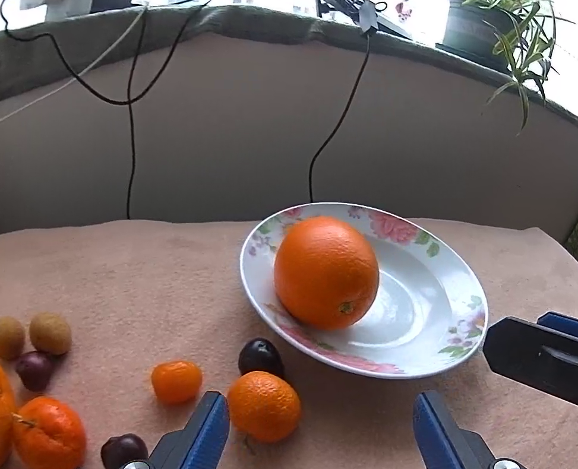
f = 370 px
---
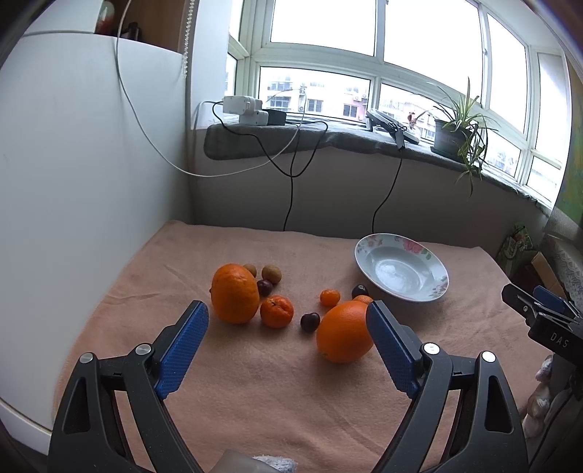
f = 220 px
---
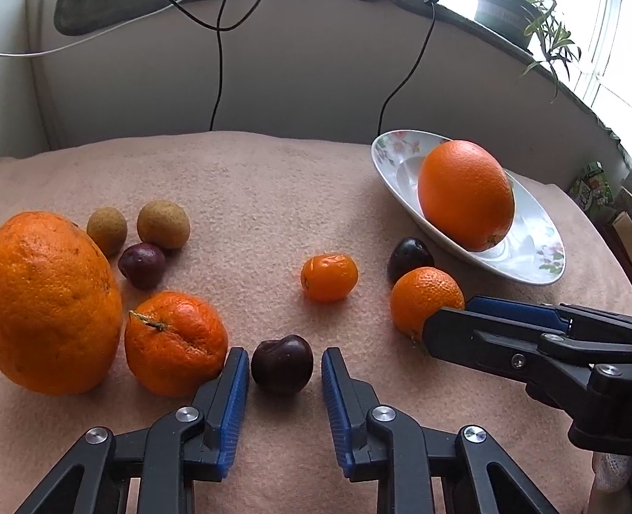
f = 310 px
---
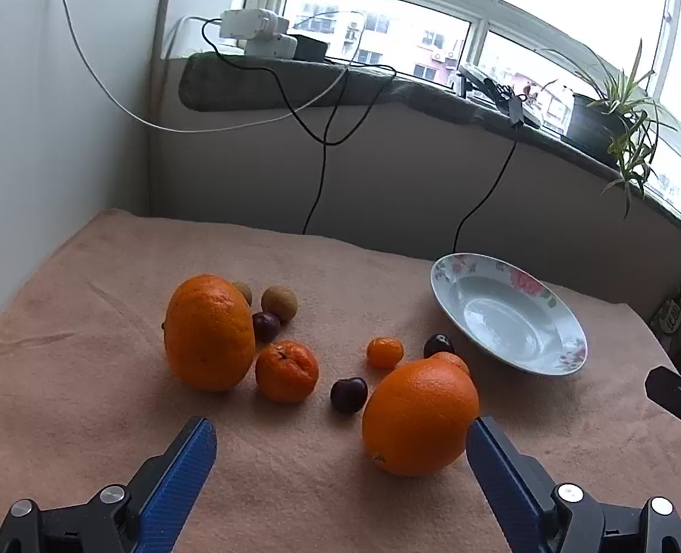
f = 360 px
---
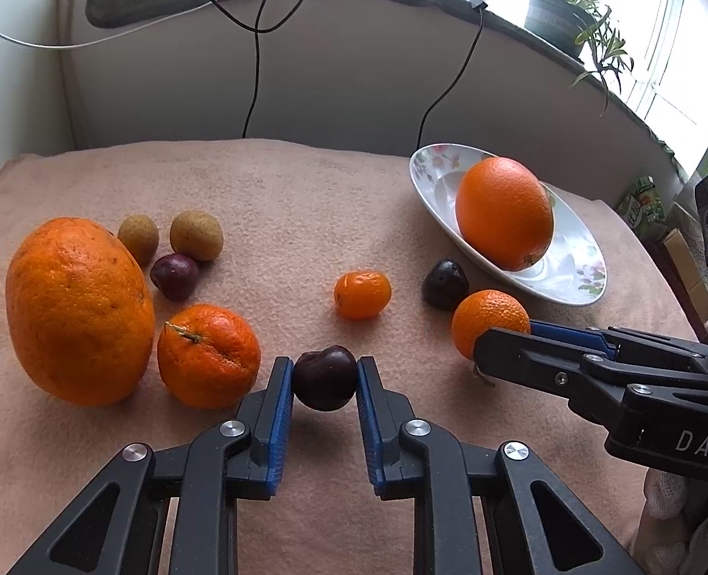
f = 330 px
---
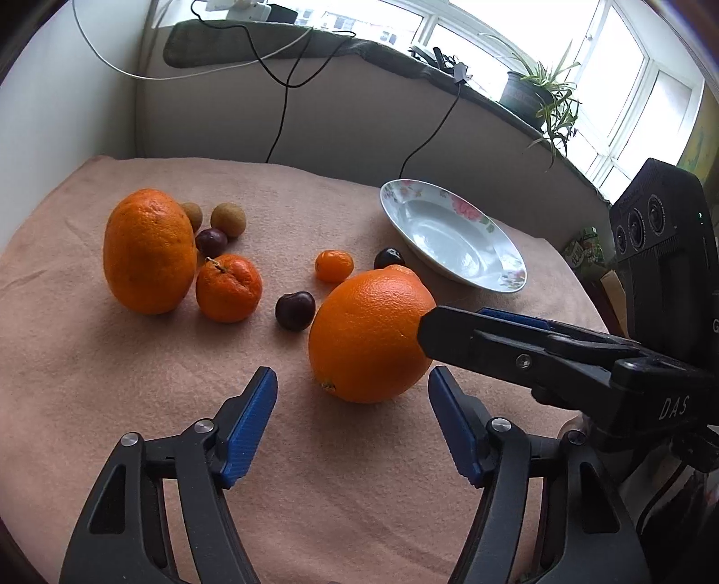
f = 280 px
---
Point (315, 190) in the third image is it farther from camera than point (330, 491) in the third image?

Yes

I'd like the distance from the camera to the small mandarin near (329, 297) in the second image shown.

Around 292 mm

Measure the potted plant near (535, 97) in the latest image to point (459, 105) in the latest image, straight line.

Around 240 mm

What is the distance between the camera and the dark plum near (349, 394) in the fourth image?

Around 217 mm

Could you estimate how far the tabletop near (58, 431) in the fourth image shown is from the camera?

Around 153 mm

